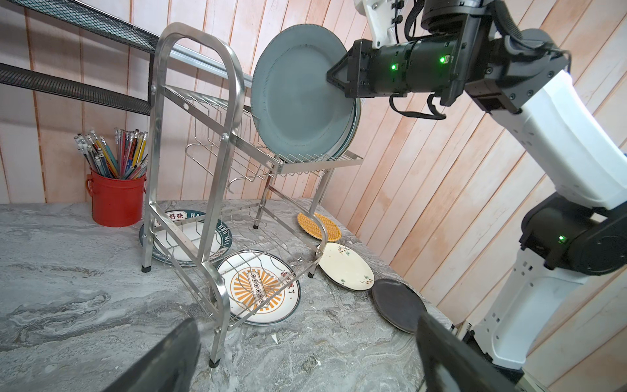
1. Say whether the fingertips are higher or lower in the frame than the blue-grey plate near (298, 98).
Lower.
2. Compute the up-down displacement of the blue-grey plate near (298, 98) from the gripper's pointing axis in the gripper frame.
65 mm up.
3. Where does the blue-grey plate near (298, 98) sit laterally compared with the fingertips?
10 mm left.
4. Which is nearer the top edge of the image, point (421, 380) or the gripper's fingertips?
The gripper's fingertips.
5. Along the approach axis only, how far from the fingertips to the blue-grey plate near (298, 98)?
404 mm.
